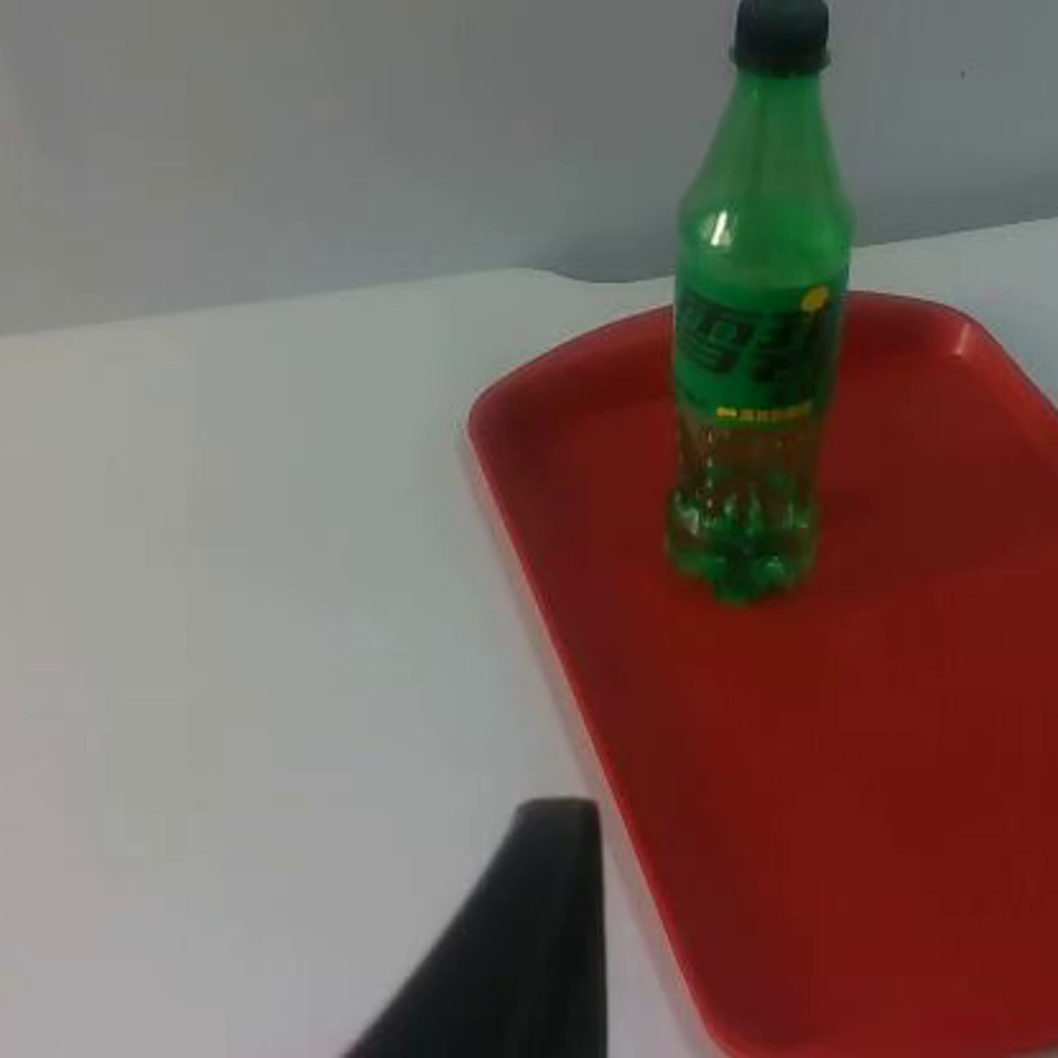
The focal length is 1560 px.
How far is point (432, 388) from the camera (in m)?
0.728
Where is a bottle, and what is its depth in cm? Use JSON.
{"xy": [763, 268], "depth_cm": 51.8}
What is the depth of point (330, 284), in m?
0.783
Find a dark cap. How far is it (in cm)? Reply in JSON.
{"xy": [778, 24], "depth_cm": 47.9}
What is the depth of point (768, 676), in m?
0.593
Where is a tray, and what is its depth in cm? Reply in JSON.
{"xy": [987, 791], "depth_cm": 55.4}
